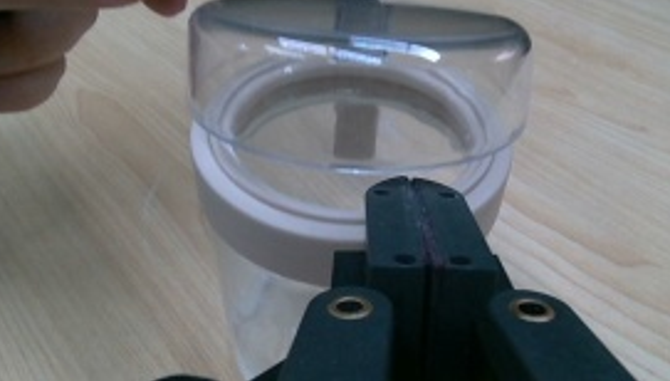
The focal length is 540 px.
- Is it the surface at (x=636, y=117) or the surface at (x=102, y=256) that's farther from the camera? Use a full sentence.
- Of the two, the surface at (x=636, y=117) and the surface at (x=102, y=256), the farther is the surface at (x=636, y=117).
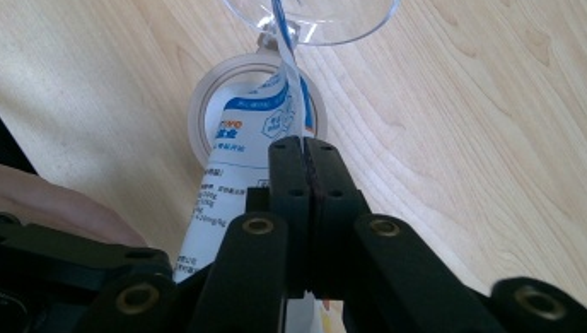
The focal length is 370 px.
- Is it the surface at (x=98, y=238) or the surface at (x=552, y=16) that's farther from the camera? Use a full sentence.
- Of the two, the surface at (x=98, y=238) and the surface at (x=552, y=16), the farther is the surface at (x=552, y=16).
